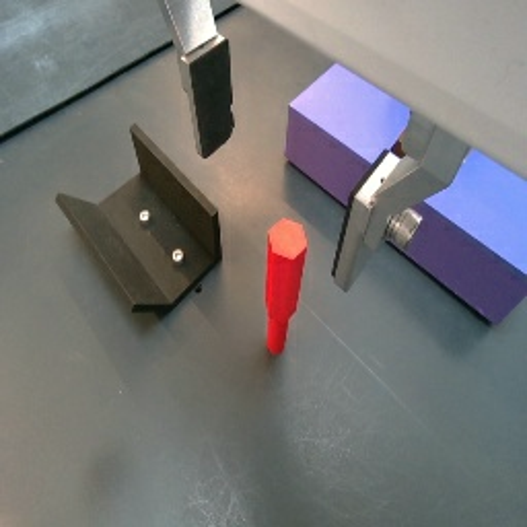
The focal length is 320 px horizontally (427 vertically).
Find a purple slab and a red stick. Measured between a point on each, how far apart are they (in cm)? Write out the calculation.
Purple slab: pixel (470, 237), depth ≈ 24.4 cm
Red stick: pixel (287, 239), depth ≈ 17.9 cm
Gap across the image ≈ 14.7 cm
Depth gap = 24.4 - 17.9 = 6.5 cm
Total distance = √(gap across the image² + depth gap²) = √(14.7² + 6.5²) = 16.1 cm
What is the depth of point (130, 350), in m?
0.254
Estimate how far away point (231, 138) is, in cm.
37.0
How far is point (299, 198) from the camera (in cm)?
33.1
